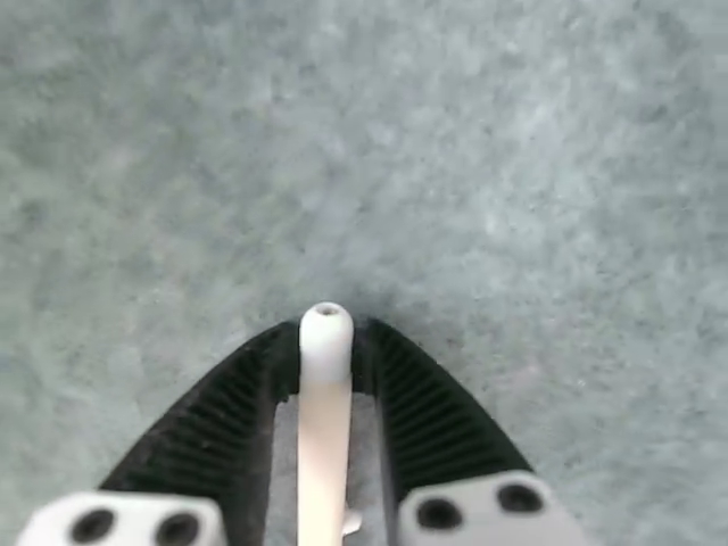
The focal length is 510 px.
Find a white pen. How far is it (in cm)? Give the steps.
Pixel: (324, 398)
Edges: (298, 424), (349, 424)
Size in pixels = 349 − 298 = 51 px
True size ≈ 1.2 cm
Distance = focal length × true size ÷ size in pixels = 510 × 1.2 ÷ 51 = 12.0 cm
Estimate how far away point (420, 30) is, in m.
0.091
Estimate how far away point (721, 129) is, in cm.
9.9
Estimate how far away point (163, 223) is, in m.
0.104
